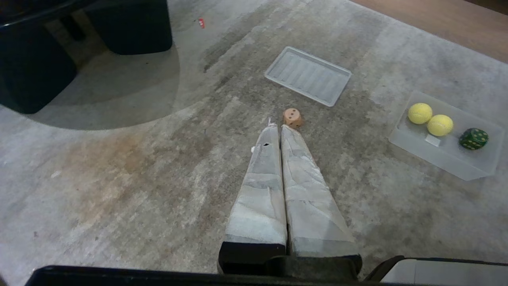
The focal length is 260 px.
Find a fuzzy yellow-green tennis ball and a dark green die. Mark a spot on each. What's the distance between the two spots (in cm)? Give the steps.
Fuzzy yellow-green tennis ball: at (420, 110), depth ≈ 79.5 cm
Dark green die: at (473, 139), depth ≈ 76.0 cm
Offset in the image plane ≈ 16.4 cm
Depth offset = 79.5 − 76.0 = 3.5 cm
Distance = √(offset in the image plane² + depth offset²) = √(16.4² + 3.5²) = 16.8 cm
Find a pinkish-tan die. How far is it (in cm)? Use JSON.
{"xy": [293, 120], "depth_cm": 79.1}
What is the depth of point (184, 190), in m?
0.738
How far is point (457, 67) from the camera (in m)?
0.960
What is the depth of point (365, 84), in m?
0.922
